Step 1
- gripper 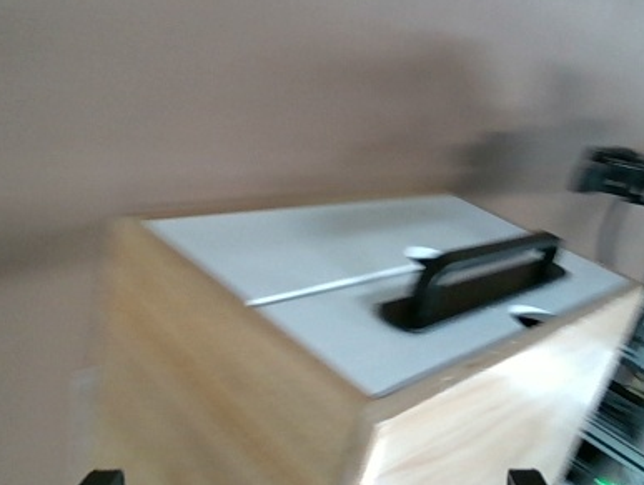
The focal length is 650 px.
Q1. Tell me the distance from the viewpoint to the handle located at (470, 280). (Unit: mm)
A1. Around 383 mm.

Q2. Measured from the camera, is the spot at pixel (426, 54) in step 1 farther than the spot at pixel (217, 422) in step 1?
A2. Yes.

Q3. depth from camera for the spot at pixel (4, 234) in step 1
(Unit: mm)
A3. Around 333 mm.

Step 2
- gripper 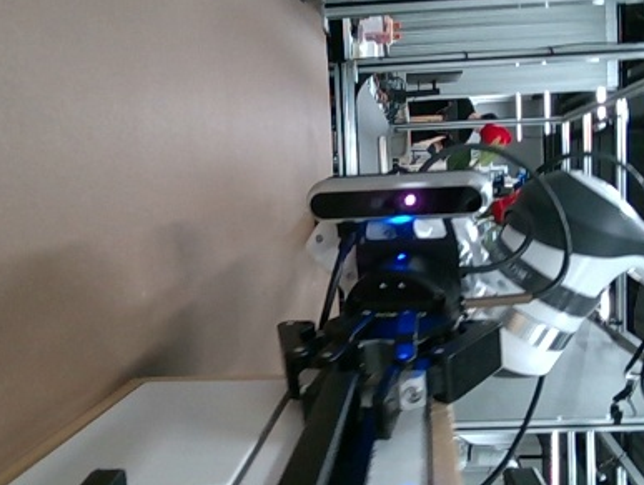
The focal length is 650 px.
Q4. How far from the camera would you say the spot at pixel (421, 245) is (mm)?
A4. Around 401 mm.

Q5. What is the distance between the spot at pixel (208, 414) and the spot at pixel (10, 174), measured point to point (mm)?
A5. Around 159 mm.

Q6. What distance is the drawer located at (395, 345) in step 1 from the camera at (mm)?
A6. Around 319 mm.

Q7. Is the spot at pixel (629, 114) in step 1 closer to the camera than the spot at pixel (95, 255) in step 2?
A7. No.

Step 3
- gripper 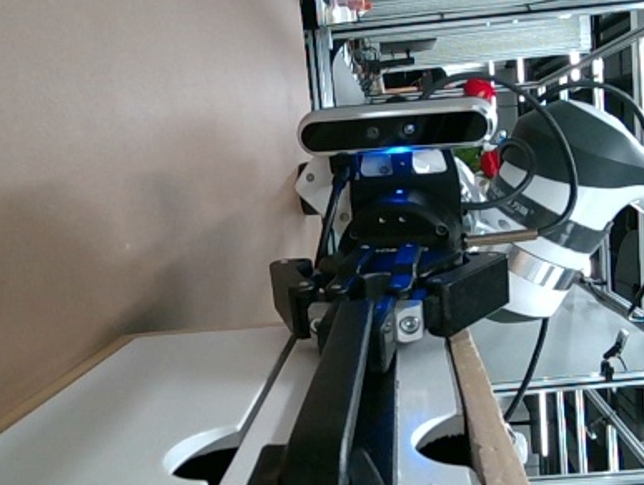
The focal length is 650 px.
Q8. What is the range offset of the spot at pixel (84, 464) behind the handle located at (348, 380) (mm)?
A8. Around 52 mm.

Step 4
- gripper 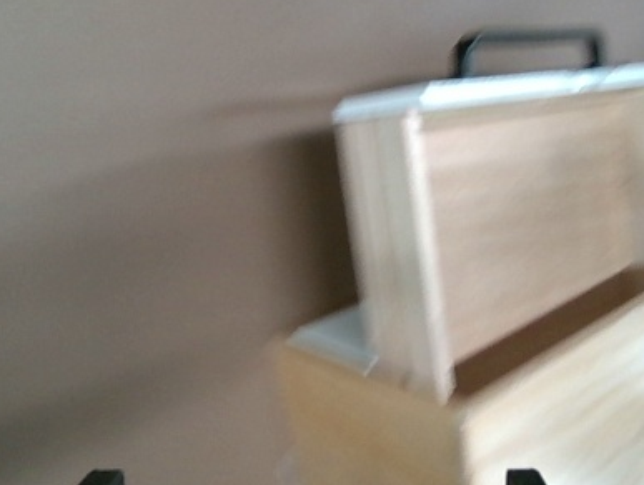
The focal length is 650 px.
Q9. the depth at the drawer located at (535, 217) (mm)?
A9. Around 554 mm.

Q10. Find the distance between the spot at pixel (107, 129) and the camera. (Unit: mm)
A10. Around 419 mm.

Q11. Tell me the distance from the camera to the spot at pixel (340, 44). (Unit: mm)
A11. Around 523 mm.

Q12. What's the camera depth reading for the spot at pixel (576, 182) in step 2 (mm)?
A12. Around 519 mm.

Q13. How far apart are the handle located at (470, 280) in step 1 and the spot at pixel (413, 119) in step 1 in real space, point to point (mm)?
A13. Around 200 mm.

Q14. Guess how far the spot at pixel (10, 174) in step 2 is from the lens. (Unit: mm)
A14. Around 317 mm.

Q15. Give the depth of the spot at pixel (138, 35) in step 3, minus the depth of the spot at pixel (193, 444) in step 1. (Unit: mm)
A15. 128 mm.

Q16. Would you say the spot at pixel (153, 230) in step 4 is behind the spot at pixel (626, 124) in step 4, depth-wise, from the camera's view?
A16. No.

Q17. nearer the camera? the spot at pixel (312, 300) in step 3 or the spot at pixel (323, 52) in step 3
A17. The spot at pixel (312, 300) in step 3.

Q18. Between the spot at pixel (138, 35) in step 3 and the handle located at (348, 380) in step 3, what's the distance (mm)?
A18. Around 375 mm.

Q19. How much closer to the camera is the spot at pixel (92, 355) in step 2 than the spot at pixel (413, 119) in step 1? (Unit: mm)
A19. 150 mm.

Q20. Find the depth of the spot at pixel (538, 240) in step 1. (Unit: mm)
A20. Around 423 mm.

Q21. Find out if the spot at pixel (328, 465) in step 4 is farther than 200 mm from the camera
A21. Yes.

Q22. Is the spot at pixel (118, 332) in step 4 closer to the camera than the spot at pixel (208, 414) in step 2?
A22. No.

